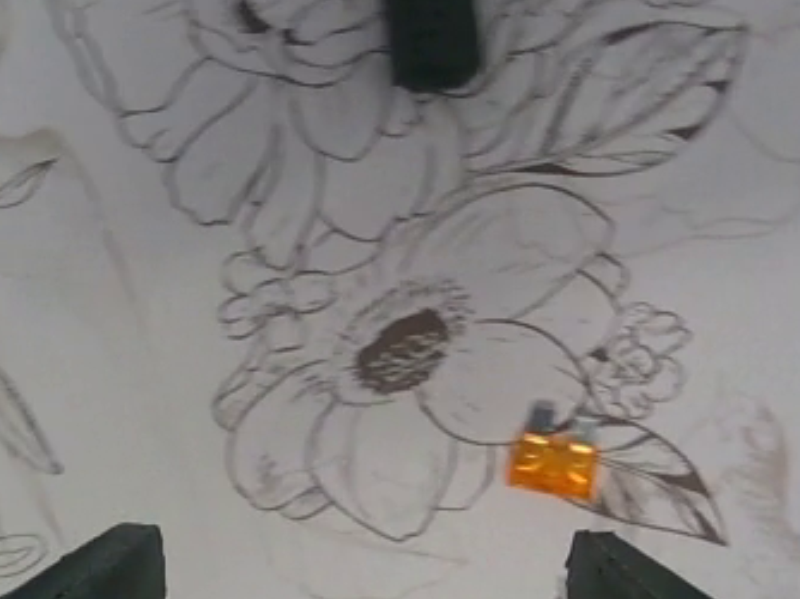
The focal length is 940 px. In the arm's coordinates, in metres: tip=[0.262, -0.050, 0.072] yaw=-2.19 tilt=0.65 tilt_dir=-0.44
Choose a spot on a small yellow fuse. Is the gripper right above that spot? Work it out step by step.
Small yellow fuse: pixel (554, 461)
Spot straight below the gripper: (394, 448)
Error right in the picture: about 0.036 m
Error up in the picture: about -0.002 m
Picture right, in the arm's axes = (cos(yaw), sin(yaw)) = (cos(-2.19), sin(-2.19)) = (-0.580, -0.814)
Picture up, in the arm's axes = (-sin(yaw), cos(yaw)) = (0.814, -0.580)
Move = error right * picture right + error up * picture up = 0.036 * (-0.580, -0.814) + (-0.002) * (0.814, -0.580) = (-0.023, -0.028) m
Target = tip + move = (0.262, -0.050) + (-0.023, -0.028) = (0.239, -0.078) m
Distance to move = sqrt((-0.023)^2 + (-0.028)^2) = 0.036 m
Lined up (within 0.02 m)? 0.036 >= 0.02, so no
